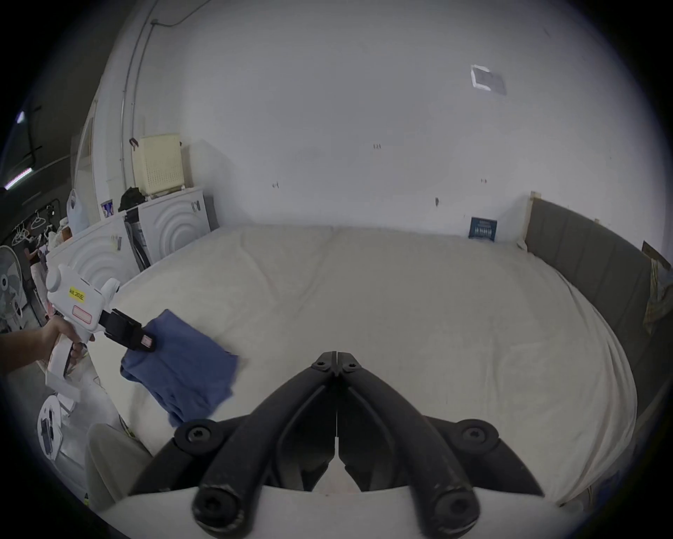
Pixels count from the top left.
> Which of pixel 193,182 and pixel 354,367 is at the front, depth-wise?
pixel 354,367
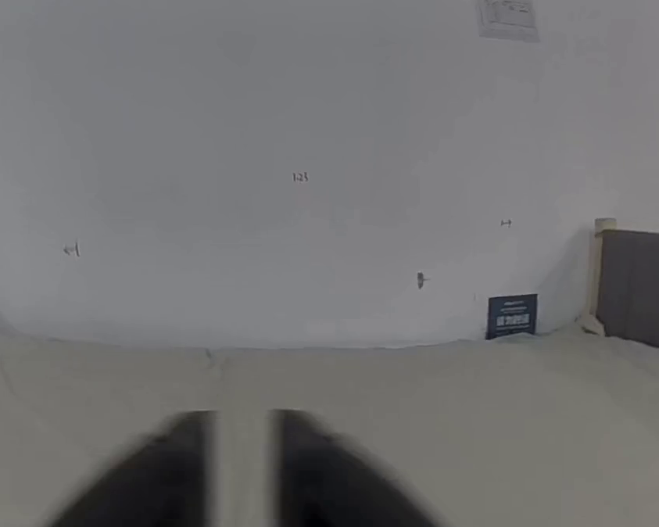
> Which of pixel 571,491 and pixel 284,28 is at the front, depth-wise?
pixel 571,491
